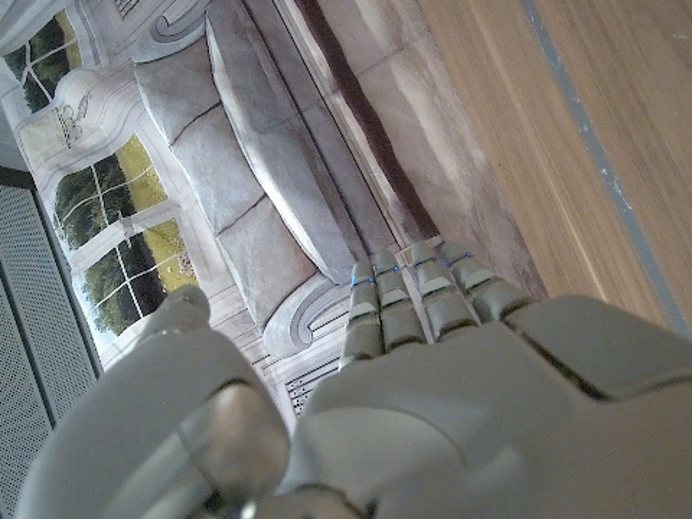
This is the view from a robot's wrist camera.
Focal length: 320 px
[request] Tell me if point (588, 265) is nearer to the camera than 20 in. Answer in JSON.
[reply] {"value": true}
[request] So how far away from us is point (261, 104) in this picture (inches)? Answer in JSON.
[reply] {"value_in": 23.7}
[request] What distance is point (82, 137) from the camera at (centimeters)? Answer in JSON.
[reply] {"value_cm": 72.1}
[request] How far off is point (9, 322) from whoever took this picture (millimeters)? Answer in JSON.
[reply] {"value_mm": 1132}
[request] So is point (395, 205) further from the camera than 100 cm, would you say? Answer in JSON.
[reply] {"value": false}
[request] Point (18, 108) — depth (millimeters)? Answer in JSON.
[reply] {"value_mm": 753}
